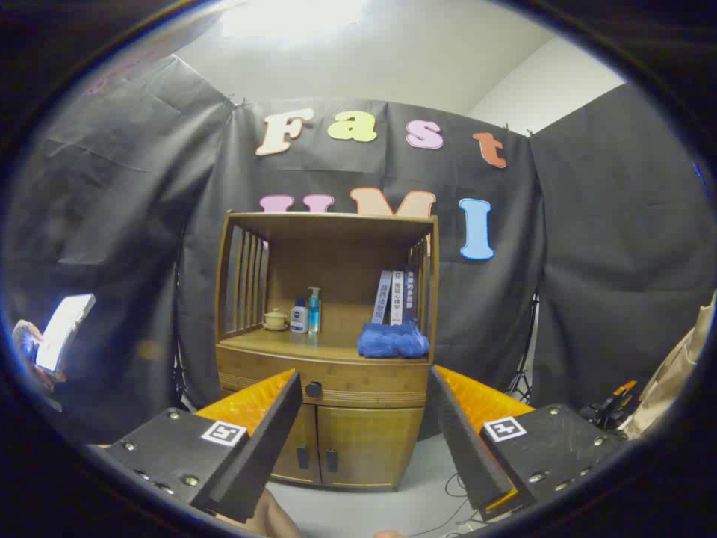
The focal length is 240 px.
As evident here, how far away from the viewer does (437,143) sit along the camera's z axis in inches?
40.85

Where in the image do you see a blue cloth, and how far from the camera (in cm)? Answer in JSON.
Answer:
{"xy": [393, 341], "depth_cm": 54.4}

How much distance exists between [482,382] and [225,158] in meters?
1.723

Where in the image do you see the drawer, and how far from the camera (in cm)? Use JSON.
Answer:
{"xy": [361, 382], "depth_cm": 51.0}

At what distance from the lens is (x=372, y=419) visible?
499 mm

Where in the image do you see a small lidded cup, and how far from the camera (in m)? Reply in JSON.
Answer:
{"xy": [273, 319], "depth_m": 0.797}

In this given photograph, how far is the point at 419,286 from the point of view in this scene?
708mm

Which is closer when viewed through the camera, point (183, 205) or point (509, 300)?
point (183, 205)

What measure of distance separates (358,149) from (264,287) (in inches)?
31.66

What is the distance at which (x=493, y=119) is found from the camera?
1.295m

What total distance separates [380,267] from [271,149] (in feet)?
2.662

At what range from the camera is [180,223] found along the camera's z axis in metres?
0.825

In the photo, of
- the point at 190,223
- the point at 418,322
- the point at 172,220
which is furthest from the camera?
the point at 190,223

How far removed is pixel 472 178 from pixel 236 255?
1127mm

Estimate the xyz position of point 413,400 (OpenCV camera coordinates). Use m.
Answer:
(0.132, 0.369, 0.506)

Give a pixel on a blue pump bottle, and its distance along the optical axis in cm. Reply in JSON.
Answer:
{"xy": [314, 310], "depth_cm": 83.4}

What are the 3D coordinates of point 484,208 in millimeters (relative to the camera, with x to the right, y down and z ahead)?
(576, -325, 993)

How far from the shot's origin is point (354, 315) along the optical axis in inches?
35.57

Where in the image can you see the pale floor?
(361, 508)

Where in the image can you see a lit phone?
(62,332)

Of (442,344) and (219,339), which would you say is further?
(442,344)

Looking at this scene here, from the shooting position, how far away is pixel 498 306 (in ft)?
3.054

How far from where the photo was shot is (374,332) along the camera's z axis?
1.980 feet
